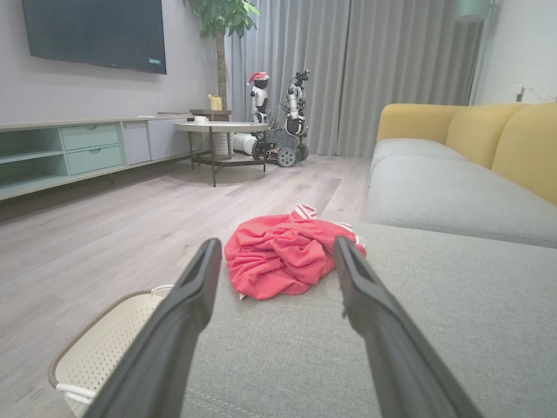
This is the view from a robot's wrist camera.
Of the two, the spot at pixel (523, 172) and the spot at pixel (320, 202), which is closest to the camera?
The spot at pixel (523, 172) is closer to the camera.

Check whether the distance from the camera to the spot at pixel (163, 266) is below 0.49 m.
no

How far from the spot at pixel (338, 115) is the spot at pixel (163, 266)? Use meters.
About 3.30 m apart.

So how far away from us is the spot at pixel (188, 62) in this picture? Use meters.
It's roughly 3.10 m from the lens.

